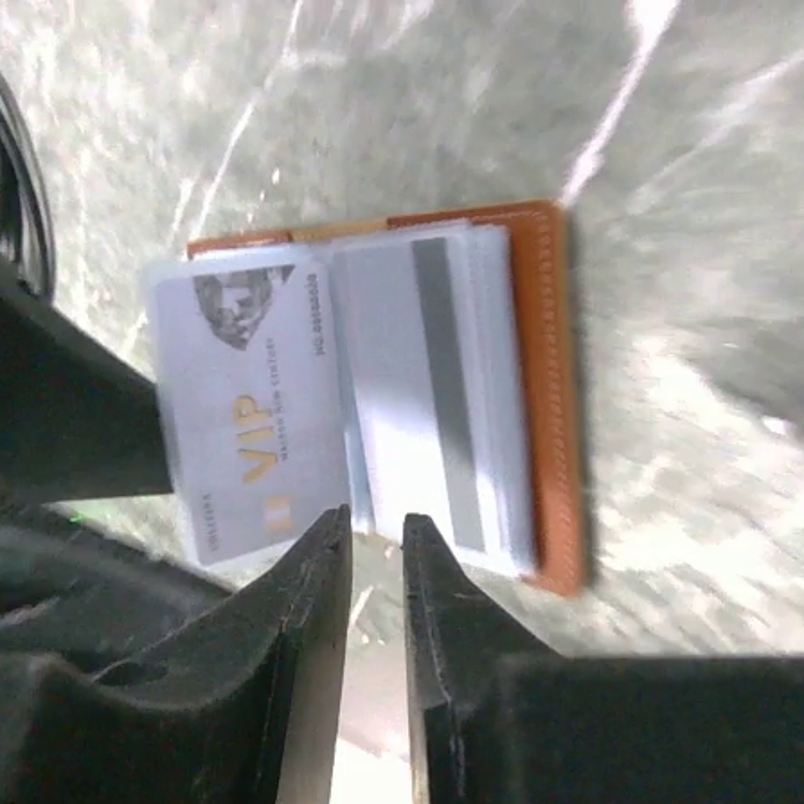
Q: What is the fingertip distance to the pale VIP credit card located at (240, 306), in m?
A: My estimate: 0.103 metres.
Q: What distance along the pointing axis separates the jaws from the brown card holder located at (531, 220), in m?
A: The brown card holder located at (531, 220): 0.079 metres.
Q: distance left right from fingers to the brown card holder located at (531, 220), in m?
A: For the brown card holder located at (531, 220): 0.036 metres to the right.
